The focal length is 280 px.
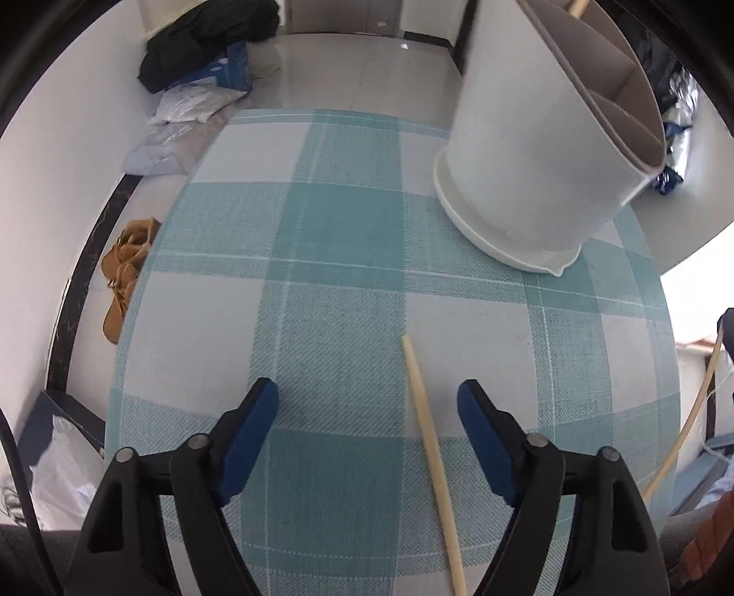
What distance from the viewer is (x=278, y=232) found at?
149 mm

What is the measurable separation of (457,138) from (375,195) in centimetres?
6.2

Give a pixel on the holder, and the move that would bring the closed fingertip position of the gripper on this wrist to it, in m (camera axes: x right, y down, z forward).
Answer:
(542, 151), offset (0.069, -0.098, -0.049)

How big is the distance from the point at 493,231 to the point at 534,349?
0.069 metres

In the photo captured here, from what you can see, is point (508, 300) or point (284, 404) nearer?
point (284, 404)

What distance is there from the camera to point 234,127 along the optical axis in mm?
182

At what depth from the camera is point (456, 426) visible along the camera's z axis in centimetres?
12.1

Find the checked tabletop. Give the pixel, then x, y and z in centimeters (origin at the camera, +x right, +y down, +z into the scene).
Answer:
[330,257], at (-1.8, -2.9, 14.6)

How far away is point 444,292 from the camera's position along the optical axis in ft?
0.477

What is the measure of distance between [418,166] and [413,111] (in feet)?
3.280

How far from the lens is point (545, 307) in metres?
0.149

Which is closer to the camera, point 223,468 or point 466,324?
point 223,468

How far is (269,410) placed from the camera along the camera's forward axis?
0.103 metres

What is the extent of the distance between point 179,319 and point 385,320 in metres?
0.107

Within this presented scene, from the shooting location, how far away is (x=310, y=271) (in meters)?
0.142

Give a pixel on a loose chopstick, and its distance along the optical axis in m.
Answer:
(429, 440), 0.116 m

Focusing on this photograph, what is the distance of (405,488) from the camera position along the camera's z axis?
0.109 m

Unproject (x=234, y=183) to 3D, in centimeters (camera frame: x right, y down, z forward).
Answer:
(-8.8, -8.6, 15.9)

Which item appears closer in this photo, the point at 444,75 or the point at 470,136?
the point at 470,136

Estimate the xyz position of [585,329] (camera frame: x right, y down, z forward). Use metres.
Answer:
(0.145, 0.011, 0.146)
